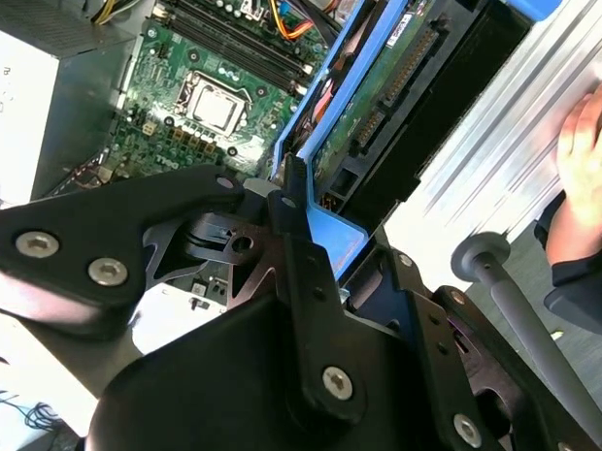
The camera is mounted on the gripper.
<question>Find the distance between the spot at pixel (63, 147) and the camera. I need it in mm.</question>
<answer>Depth: 325 millimeters.</answer>
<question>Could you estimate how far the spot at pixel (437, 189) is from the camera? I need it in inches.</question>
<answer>I'd say 19.1 inches.</answer>
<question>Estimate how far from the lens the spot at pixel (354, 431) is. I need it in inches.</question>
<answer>Maybe 2.6 inches.</answer>
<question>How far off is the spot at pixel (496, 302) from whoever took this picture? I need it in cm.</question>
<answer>Estimated at 48.2 centimeters.</answer>
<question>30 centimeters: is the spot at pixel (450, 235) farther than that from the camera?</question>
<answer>Yep.</answer>
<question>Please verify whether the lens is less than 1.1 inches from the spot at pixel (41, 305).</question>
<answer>Nope.</answer>
